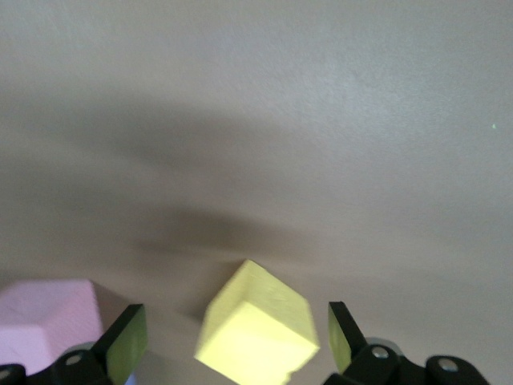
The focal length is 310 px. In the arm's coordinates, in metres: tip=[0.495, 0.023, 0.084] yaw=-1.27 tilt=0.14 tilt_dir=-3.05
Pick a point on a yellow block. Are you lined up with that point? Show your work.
Yellow block: pixel (256, 325)
Going straight down, the gripper lands at: (247, 240)
Error right in the picture ≈ 0.010 m
Error up in the picture ≈ -0.036 m
Picture right, in the arm's axes = (cos(yaw), sin(yaw)) = (cos(-1.27), sin(-1.27)) = (0.296, -0.955)
Picture up, in the arm's axes = (-sin(yaw), cos(yaw)) = (0.955, 0.296)
Move = error right × picture right + error up × picture up = 0.010 × (0.296, -0.955) + (-0.036) × (0.955, 0.296) = (-0.031, -0.020) m
Goal = tip + move = (0.495, 0.023) + (-0.031, -0.020) = (0.464, 0.003) m
Distance to move = √((-0.031)² + (-0.020)²) = 0.037 m
Lined up (within 0.02 m)? 0.037 ≥ 0.02, so no
